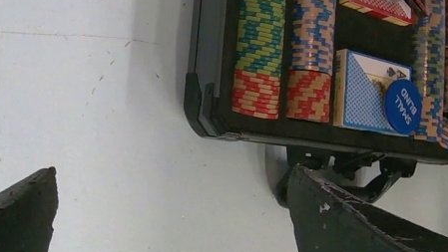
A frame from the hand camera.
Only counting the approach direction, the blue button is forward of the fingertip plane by 17.6 cm.
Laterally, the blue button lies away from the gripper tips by 20.3 cm right.
